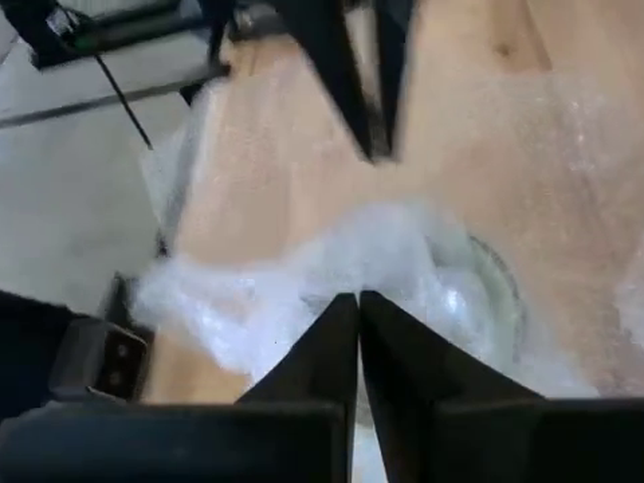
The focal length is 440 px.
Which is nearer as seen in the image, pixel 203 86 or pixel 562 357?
pixel 562 357

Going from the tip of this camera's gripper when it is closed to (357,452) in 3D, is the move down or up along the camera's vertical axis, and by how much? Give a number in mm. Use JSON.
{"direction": "down", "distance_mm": 97}

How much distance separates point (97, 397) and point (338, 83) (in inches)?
9.17

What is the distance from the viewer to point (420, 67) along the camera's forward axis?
0.386m

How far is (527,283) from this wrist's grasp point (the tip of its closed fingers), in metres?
0.190

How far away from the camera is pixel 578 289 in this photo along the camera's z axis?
0.251 m

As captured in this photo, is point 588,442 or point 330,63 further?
point 330,63

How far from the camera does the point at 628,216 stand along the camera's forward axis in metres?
0.265

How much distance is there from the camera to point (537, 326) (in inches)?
9.71

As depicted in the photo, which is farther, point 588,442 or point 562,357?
point 562,357

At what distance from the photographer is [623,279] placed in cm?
24.7

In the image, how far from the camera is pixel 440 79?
1.217ft

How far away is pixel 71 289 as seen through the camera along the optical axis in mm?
1334

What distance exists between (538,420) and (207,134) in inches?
16.45

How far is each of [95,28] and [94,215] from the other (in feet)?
3.457

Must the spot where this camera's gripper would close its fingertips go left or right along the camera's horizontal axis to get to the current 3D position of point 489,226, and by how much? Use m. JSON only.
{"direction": "right", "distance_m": 0.101}

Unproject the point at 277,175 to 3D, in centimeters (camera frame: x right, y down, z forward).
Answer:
(-3.8, -5.6, 36.4)

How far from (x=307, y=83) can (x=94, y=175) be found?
1463 millimetres

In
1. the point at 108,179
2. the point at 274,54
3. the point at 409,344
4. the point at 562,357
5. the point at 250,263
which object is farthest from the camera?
the point at 108,179

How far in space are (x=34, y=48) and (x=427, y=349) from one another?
2.228 ft

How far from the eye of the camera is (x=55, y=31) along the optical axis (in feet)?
1.797

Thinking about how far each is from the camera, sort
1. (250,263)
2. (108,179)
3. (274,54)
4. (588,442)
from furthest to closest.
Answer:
(108,179) > (274,54) > (250,263) > (588,442)

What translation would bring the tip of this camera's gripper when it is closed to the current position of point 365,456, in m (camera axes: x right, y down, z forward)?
(0.014, 0.098, 0.127)

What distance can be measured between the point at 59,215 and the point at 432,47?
1.554m

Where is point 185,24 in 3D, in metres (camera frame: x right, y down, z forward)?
(-0.165, -0.263, 0.524)

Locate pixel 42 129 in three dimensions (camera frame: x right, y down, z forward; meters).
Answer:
(-1.228, -0.492, 1.884)

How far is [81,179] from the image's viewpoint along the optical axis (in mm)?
1622
